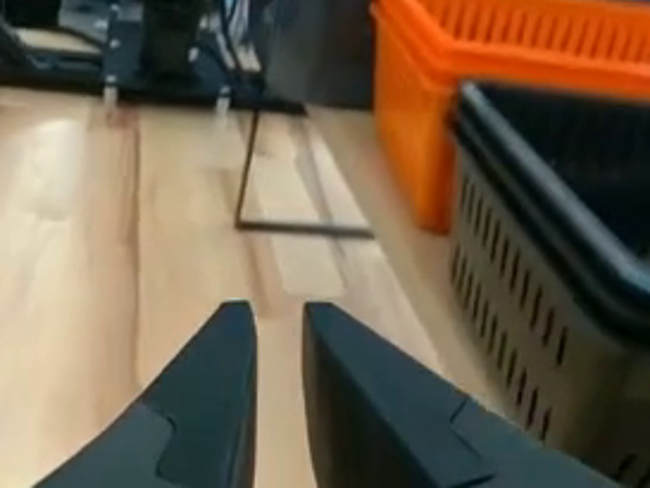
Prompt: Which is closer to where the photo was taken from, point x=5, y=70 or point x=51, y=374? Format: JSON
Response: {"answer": "point x=51, y=374"}

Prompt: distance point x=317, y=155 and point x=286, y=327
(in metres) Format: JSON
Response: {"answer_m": 0.254}

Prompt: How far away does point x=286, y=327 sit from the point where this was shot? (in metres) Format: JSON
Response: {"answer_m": 0.472}

